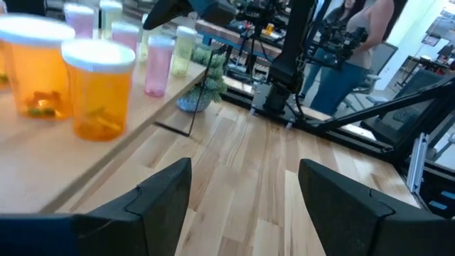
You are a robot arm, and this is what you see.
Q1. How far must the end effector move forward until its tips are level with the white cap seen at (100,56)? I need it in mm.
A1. 61 millimeters

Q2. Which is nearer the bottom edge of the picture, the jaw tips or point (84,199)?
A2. point (84,199)

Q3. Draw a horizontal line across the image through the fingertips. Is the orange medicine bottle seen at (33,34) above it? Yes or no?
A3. yes

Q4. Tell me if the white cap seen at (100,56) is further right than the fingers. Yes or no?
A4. no

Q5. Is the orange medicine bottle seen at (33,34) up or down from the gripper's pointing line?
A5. up

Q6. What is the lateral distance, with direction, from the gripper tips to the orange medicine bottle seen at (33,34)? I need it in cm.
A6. left 13.7 centimeters

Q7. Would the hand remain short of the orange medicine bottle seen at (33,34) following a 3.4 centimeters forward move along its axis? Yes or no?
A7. yes

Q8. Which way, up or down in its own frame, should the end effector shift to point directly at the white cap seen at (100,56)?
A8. up

